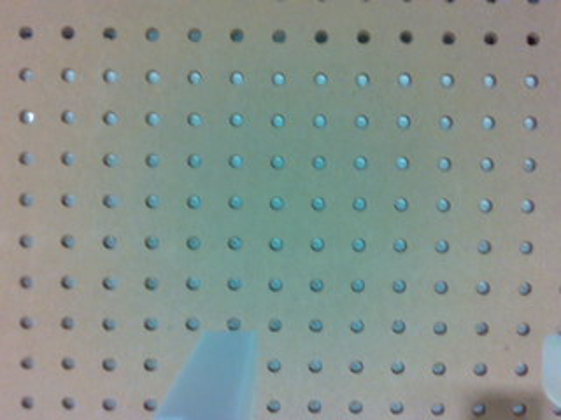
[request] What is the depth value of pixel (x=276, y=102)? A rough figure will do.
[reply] ~32 centimetres.
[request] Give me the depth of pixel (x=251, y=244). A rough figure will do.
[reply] ~32 centimetres.
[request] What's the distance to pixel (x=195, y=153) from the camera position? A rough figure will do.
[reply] ~32 centimetres.
